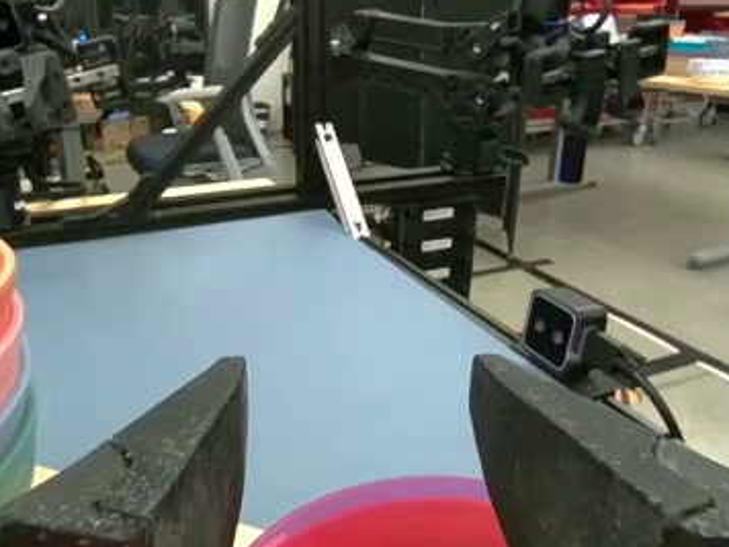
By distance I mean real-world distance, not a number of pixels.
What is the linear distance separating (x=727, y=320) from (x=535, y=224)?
112.9cm

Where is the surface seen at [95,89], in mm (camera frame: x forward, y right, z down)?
(567, -240, -164)

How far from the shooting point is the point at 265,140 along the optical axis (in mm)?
2754

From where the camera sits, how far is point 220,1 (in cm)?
252.9

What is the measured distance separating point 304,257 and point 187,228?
167 millimetres

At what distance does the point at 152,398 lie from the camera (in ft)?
1.440

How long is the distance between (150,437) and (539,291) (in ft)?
1.414

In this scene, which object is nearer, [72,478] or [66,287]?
[72,478]

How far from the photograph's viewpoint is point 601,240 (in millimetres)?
3221

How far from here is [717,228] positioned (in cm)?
344.3

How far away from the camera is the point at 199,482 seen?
0.073 meters

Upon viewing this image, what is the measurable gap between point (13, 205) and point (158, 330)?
0.933 feet

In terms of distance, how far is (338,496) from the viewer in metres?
0.179

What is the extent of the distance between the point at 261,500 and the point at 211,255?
14.81 inches

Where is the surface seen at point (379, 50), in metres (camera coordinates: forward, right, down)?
(0.895, 0.018, -0.300)

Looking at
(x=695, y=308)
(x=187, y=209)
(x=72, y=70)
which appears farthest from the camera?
(x=695, y=308)

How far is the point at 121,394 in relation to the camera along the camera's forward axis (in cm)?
44.2

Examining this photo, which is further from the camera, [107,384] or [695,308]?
[695,308]

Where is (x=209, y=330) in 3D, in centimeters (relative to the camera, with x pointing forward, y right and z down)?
(53.0, -12.7, 4.7)

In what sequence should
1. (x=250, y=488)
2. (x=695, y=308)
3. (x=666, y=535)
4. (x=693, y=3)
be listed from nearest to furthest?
(x=666, y=535) < (x=250, y=488) < (x=695, y=308) < (x=693, y=3)

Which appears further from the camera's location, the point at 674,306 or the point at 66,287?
the point at 674,306

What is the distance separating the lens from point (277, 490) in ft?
1.183

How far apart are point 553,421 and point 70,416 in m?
0.403
